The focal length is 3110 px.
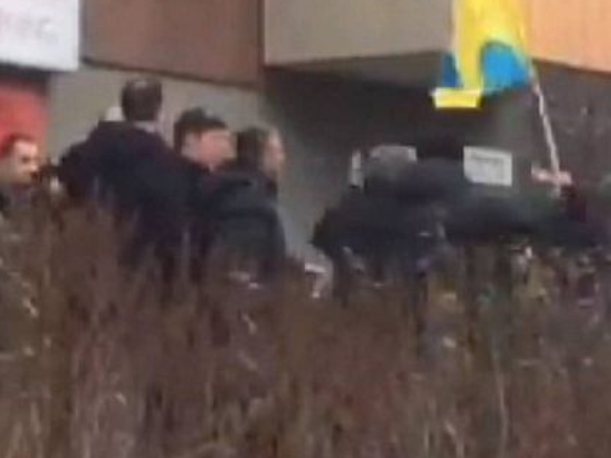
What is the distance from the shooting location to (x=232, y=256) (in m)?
9.01

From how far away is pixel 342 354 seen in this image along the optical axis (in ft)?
26.3

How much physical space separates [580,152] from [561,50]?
10387mm

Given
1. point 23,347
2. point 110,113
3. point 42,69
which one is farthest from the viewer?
point 42,69

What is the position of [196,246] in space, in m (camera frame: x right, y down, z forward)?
(-0.33, 0.05, 9.43)

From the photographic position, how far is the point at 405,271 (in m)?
9.46

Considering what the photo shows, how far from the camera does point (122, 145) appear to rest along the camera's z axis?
10.4m

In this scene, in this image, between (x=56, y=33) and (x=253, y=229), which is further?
(x=56, y=33)

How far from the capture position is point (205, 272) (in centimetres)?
826

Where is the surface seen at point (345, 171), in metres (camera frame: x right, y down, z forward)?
(0.26, -0.38, 20.21)

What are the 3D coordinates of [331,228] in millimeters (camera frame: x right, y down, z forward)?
(95, -3, 11451)

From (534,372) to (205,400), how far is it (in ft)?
3.56

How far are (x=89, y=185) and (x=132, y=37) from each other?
827cm

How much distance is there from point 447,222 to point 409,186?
0.82 ft

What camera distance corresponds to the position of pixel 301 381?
7.91m

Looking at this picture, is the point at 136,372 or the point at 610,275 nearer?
the point at 136,372

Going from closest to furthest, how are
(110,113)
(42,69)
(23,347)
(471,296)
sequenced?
(23,347), (471,296), (110,113), (42,69)

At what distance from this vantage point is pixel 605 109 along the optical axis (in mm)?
29527

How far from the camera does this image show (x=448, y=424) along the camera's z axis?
807 cm

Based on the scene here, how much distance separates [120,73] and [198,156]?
24.3 feet

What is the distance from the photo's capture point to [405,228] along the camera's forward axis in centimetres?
1132

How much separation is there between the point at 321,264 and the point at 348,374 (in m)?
2.48
